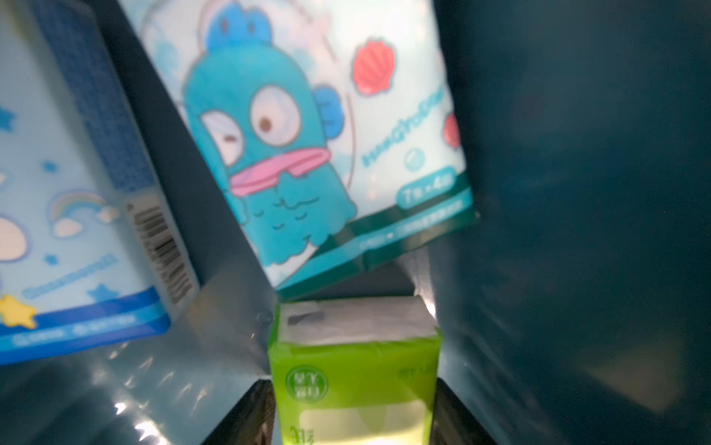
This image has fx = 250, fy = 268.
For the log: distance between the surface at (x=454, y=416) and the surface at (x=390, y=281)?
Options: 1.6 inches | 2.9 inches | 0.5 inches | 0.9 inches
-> 1.6 inches
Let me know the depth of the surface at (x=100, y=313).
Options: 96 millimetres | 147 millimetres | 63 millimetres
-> 63 millimetres
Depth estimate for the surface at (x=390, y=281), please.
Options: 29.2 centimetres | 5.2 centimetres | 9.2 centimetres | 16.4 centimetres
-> 9.2 centimetres
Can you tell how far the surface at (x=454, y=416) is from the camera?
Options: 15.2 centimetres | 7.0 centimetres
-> 7.0 centimetres
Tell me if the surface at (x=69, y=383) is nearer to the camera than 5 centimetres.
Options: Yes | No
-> No
